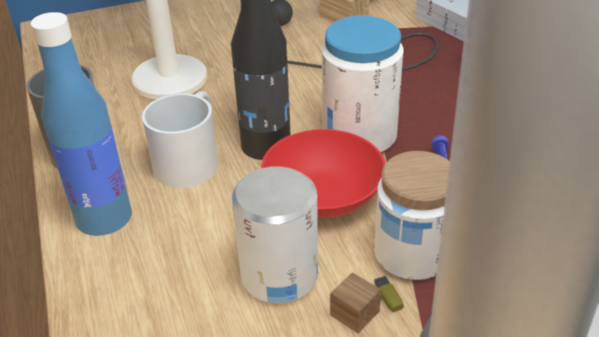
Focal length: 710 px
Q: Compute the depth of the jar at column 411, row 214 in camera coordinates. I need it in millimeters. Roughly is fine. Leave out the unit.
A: 617
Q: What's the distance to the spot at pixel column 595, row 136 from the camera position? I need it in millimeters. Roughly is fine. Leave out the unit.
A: 216
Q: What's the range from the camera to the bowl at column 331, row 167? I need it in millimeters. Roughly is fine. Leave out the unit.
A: 797
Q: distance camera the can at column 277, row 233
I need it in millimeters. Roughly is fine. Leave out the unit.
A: 595
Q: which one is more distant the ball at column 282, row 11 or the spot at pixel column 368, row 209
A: ball at column 282, row 11
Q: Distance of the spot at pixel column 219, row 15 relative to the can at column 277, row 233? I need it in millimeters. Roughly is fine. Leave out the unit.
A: 594
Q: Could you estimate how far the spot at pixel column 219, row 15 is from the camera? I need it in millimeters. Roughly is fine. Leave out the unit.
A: 1102
